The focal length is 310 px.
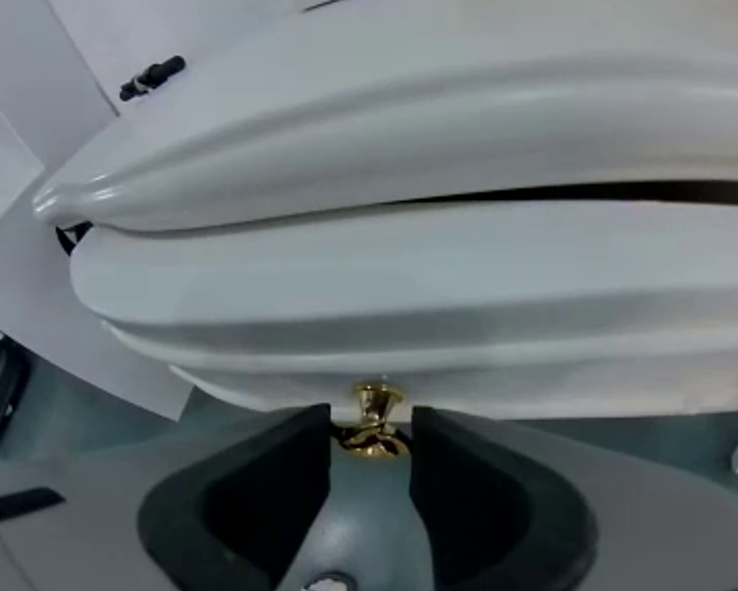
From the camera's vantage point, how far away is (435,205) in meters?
0.08

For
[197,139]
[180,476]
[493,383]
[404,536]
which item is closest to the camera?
[180,476]

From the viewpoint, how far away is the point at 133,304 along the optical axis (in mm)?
101

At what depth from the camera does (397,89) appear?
0.183ft

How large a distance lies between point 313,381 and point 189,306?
5.0 cm

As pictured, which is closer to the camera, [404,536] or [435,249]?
[435,249]

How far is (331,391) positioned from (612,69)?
0.414 feet

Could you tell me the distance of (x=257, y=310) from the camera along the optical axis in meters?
0.09

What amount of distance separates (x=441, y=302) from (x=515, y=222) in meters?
0.03

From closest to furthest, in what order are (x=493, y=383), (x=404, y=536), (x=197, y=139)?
(x=197, y=139) → (x=493, y=383) → (x=404, y=536)

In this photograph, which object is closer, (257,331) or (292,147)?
(292,147)

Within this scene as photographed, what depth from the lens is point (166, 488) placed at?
0.05m

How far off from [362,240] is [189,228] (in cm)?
6.9

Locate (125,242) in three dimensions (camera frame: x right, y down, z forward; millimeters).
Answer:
(-105, -20, 114)

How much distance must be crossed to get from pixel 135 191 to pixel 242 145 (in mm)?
51

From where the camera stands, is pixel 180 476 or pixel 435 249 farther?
pixel 435 249

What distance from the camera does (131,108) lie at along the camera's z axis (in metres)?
0.60

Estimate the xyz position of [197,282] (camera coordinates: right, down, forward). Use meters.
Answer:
(-0.057, -0.004, 0.097)

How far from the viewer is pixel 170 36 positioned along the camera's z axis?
0.42 meters

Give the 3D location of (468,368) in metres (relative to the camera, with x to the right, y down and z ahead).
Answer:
(0.029, 0.022, 0.090)

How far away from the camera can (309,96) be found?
63 mm

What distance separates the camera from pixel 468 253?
75 mm
